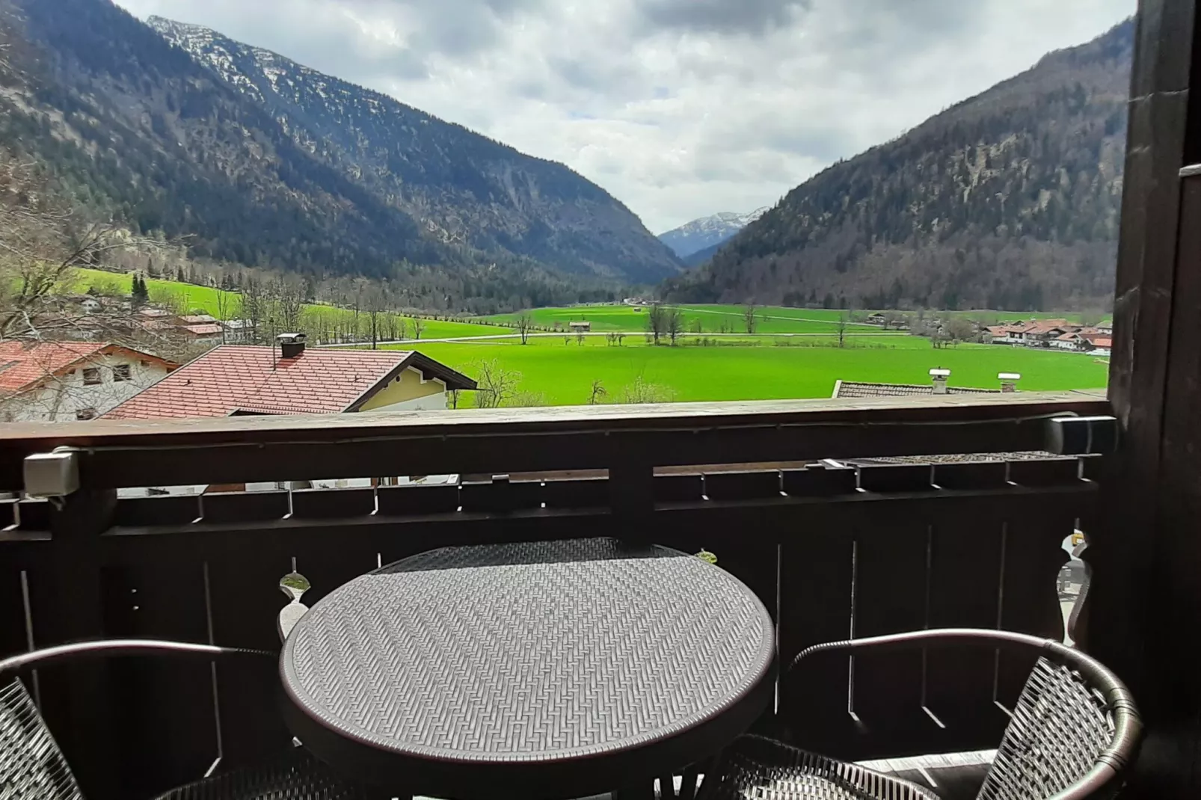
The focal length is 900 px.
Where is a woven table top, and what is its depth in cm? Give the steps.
Pixel: (530, 651)
Edges: (281, 669), (771, 637)
Span in the image = √((771 - 281)² + (669 - 637)²) = 491 px
True span ≈ 69.0 cm
Distance from the camera = focal length × true span / span in the image = 900 × 69.0 / 491 = 126.5 cm
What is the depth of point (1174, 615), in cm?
143.1
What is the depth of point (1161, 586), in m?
1.447
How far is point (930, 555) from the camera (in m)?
1.496
